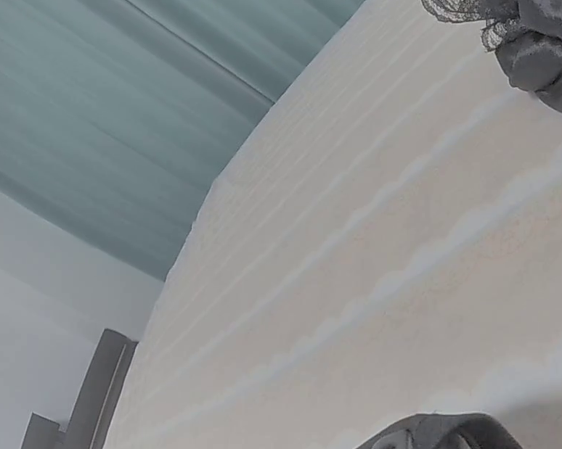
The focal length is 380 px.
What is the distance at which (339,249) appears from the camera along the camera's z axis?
265 millimetres

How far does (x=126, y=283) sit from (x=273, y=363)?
253.3cm

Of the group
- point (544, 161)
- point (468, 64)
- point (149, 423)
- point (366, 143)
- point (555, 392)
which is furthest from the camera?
point (149, 423)

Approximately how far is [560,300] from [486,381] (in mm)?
38

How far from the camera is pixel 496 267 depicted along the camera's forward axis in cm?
13.0

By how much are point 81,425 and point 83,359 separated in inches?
21.63

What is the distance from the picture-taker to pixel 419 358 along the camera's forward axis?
0.473ft

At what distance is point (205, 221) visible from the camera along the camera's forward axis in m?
1.135

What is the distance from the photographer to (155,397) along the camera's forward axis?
58.8 cm

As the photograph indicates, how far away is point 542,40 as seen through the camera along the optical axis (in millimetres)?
127

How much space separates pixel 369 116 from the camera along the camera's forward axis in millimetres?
361

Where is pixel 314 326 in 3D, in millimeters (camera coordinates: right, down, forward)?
(20, 66, 241)

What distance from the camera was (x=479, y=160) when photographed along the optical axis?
17.3 cm

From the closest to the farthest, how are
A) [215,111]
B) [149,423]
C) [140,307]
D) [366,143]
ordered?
[366,143] → [149,423] → [215,111] → [140,307]

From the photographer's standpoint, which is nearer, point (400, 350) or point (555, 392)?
point (555, 392)

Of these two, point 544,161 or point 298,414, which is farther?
point 298,414

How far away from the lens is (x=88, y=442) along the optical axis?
1.944 meters

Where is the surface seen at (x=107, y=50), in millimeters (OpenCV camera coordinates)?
(-786, -732, 1576)

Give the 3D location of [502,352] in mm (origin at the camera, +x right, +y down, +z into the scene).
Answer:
(74, 45, 109)

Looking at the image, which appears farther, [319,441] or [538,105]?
[319,441]

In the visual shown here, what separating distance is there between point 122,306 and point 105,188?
78.6 cm

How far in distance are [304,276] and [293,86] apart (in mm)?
938

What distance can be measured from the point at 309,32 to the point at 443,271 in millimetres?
1430
